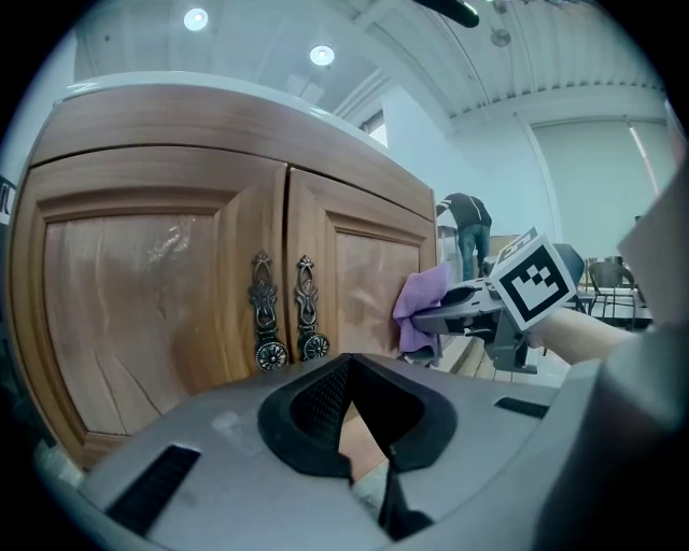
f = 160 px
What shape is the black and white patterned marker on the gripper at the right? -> Square
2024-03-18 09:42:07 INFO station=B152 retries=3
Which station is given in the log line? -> B152
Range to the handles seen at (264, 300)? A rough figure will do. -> approx. 11cm
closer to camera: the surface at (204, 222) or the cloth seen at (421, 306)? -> the surface at (204, 222)
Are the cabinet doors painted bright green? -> No, they are brown wood.
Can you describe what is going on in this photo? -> A hand-held gripper on the right is holding a purple cloth against the door of a wooden cabinet. Another gripper fills the bottom of the view, and a person stands in the background of a bright room with a white ceiling.
